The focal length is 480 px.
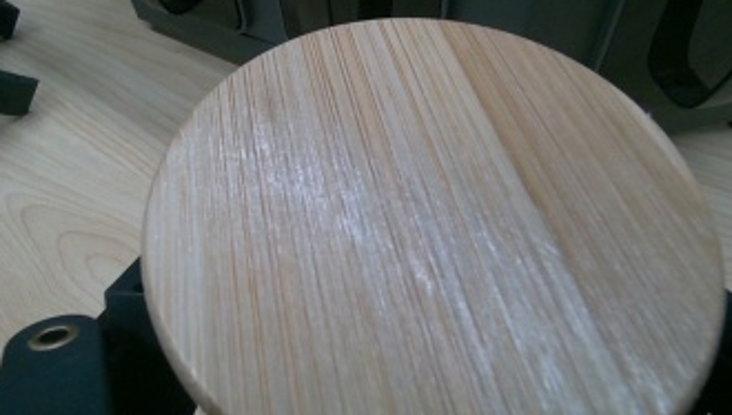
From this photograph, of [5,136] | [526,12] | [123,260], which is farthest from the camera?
[5,136]

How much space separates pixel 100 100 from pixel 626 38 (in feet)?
0.86

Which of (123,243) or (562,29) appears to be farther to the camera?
(123,243)

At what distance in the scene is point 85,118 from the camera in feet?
0.86

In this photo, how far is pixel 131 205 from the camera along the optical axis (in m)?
0.22

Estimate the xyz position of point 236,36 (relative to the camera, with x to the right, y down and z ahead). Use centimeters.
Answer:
(-7.0, -9.2, 25.7)

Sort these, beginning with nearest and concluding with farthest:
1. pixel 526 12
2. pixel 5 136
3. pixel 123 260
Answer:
pixel 526 12
pixel 123 260
pixel 5 136

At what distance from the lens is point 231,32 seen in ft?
0.84

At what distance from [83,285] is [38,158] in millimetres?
92

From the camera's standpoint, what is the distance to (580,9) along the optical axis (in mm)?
159

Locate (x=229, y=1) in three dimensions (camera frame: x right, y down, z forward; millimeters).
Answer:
(-66, -100, 230)

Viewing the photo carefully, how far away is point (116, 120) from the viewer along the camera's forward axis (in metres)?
0.26

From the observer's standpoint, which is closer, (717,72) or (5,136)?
(717,72)

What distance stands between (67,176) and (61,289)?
68mm

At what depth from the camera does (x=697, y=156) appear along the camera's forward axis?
225 millimetres

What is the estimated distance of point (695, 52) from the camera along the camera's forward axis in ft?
0.57

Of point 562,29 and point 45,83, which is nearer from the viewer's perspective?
point 562,29

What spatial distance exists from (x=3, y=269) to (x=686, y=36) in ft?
0.94

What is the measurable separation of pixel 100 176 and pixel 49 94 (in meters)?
0.09

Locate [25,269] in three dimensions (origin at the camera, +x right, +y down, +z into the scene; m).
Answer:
(-0.146, 0.027, 0.202)

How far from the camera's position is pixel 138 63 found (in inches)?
11.47

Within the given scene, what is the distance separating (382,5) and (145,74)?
0.17 metres

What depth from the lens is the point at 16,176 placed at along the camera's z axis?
23.7cm
